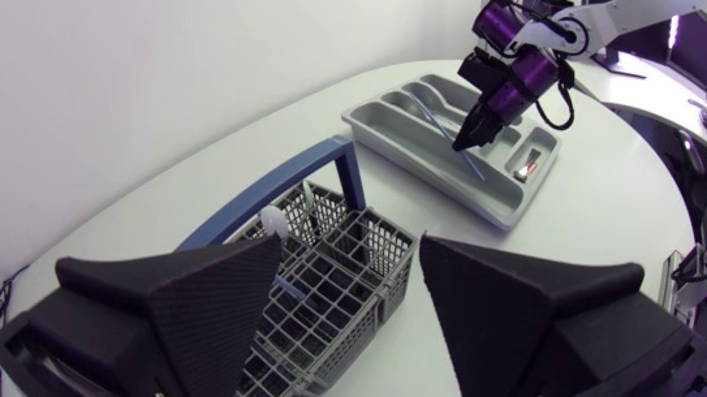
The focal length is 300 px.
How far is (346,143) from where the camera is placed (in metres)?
0.223

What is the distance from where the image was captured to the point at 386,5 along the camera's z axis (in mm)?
733

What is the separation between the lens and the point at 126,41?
364 mm

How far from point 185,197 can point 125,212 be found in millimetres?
153

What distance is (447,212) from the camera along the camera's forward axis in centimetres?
43.0

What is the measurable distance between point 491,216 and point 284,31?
57.9 cm

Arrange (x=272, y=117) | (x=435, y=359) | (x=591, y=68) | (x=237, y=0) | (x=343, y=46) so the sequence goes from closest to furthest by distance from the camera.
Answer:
(x=435, y=359)
(x=237, y=0)
(x=272, y=117)
(x=343, y=46)
(x=591, y=68)

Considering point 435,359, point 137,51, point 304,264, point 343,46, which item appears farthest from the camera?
point 343,46

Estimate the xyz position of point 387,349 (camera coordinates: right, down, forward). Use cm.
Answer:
(3.8, 17.2, 30.3)

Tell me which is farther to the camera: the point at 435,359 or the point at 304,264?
the point at 435,359

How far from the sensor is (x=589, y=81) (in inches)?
29.19

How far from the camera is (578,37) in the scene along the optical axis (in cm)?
21.0

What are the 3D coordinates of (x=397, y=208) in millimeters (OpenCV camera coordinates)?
(67, 16, 444)

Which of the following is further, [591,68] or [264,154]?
[591,68]

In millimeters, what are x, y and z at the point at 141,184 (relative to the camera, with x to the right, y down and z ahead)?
(-474, -18, 538)

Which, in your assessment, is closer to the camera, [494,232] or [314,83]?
[494,232]

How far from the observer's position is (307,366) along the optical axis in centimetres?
19.7

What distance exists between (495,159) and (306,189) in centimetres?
36.0

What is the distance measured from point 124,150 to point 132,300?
62.2cm

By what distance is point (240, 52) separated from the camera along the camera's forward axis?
54.8 cm

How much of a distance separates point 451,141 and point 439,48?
742 millimetres

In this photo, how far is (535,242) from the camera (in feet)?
1.224

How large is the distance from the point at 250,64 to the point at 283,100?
138 mm
